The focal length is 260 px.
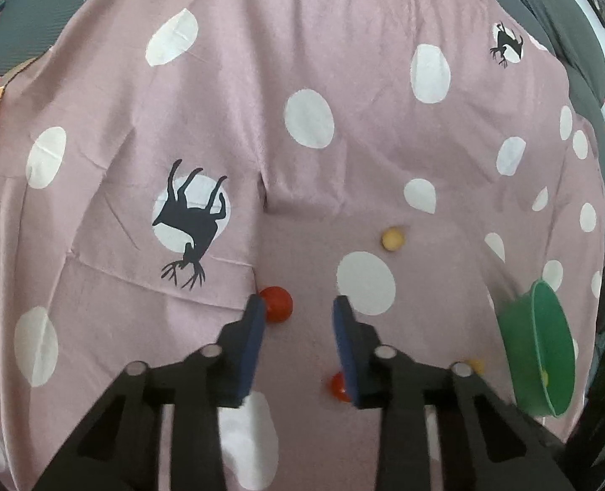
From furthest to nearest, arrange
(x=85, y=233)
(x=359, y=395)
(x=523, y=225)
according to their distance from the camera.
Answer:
(x=523, y=225) > (x=85, y=233) > (x=359, y=395)

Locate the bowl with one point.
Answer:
[526, 333]

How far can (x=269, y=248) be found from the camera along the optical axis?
0.757ft

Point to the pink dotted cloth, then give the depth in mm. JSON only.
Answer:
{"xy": [303, 199], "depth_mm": 247}

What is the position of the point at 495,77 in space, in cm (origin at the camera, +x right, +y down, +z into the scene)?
(25.7, -22.1, 21.3)

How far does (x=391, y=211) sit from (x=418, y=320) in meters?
0.12

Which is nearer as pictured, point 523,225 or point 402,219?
point 402,219

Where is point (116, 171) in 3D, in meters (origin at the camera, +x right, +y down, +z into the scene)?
(-0.166, -0.065, 0.180)

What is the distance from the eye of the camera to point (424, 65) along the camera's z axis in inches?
8.64

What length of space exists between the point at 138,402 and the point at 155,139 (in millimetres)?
218

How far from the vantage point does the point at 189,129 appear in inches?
7.98

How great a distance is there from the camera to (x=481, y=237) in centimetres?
38.3

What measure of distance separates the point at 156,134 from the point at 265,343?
205 mm

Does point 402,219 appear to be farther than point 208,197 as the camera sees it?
Yes

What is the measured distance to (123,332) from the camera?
0.15 meters

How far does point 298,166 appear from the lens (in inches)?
9.73

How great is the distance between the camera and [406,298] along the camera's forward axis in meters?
0.26

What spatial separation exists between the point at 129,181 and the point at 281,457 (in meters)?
0.25

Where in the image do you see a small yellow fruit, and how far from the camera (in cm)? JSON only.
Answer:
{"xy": [393, 239], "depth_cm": 27.4}

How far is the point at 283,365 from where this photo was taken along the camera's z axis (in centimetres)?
18.1
